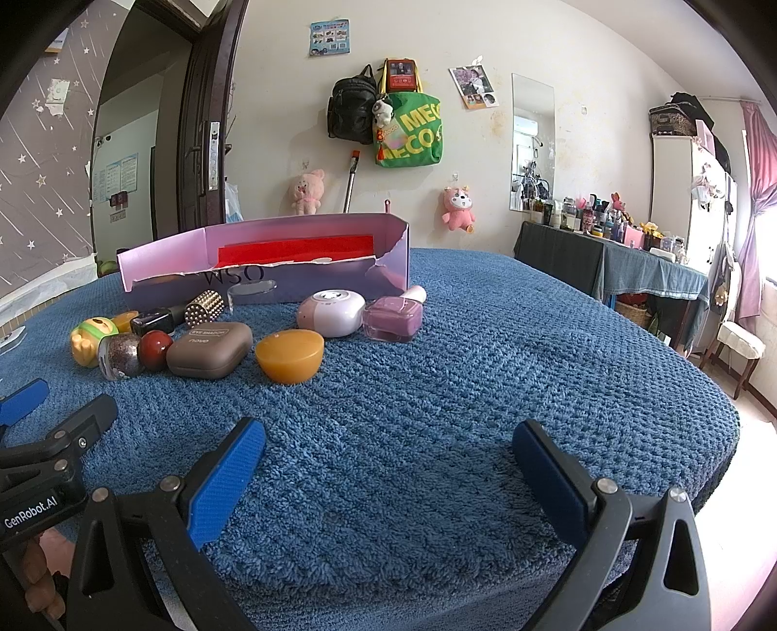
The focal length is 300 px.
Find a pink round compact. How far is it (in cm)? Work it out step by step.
Pixel: (330, 313)
Edge pixels: (297, 313), (363, 313)
Apparent size = 363 − 297 = 66 px
True size ≈ 4.4 cm
Distance = focal length × true size ÷ apparent size = 300 × 4.4 ÷ 66 = 20.0 cm
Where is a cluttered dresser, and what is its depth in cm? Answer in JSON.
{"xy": [606, 227], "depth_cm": 133.1}
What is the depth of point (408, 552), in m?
0.07
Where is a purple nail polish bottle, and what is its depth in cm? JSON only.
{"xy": [392, 318], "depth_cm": 19.3}
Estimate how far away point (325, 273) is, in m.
0.24
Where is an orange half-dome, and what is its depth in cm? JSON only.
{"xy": [289, 355], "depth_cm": 14.5}
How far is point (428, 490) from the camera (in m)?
0.09
